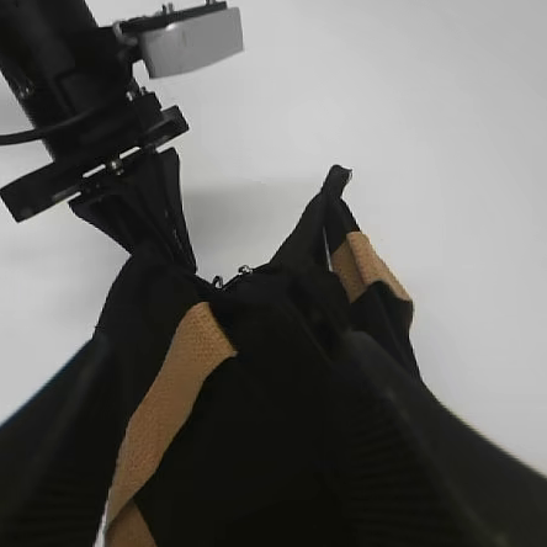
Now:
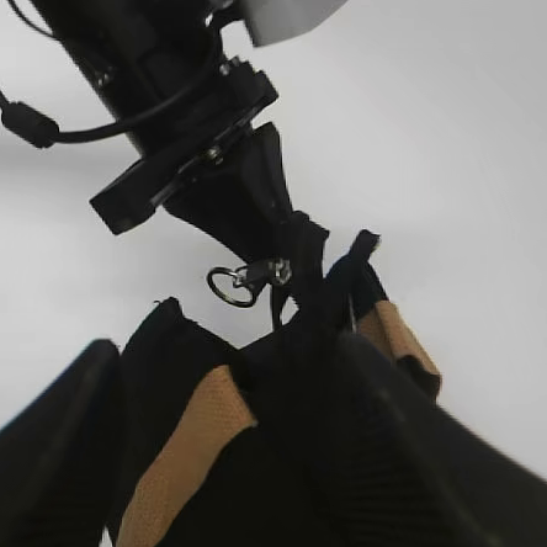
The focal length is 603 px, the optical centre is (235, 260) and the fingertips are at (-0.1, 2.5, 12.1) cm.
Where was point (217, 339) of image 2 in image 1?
[198, 279]
